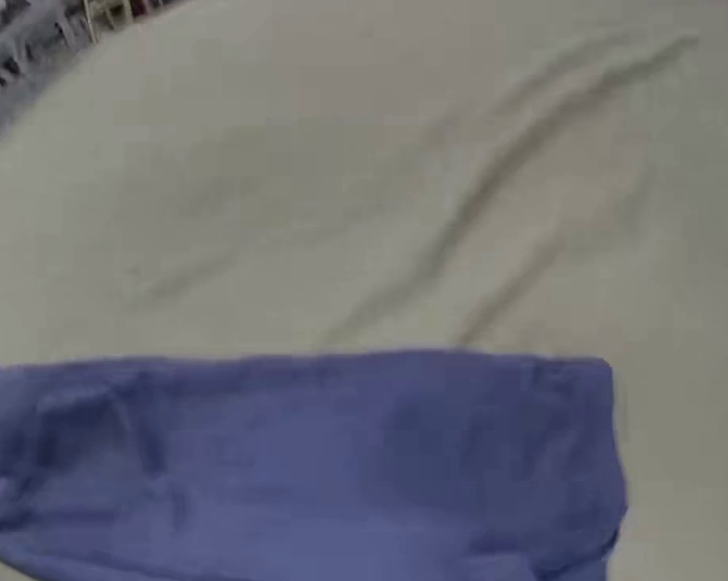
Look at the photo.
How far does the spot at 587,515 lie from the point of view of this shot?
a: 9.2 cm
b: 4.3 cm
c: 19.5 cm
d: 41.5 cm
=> c: 19.5 cm
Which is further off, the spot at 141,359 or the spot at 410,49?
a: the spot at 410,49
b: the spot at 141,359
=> a: the spot at 410,49
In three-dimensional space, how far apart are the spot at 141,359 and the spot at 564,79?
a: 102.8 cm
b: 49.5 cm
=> b: 49.5 cm
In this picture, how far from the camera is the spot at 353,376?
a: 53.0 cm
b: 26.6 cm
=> b: 26.6 cm
